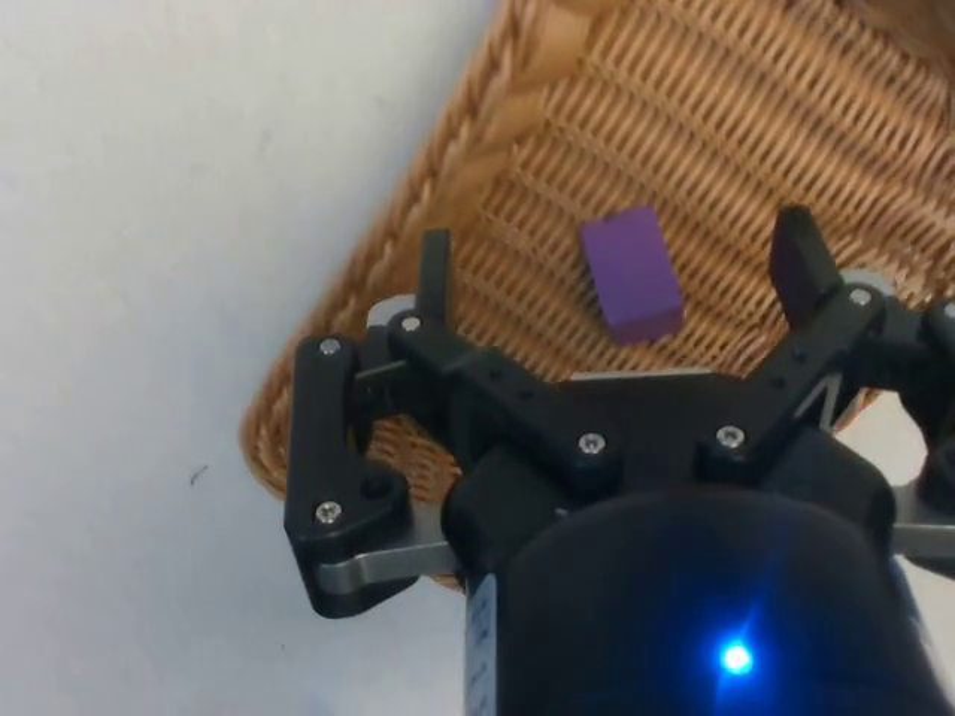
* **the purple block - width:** 1.2 in
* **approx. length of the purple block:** 2.1 in
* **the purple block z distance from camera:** 13.9 in
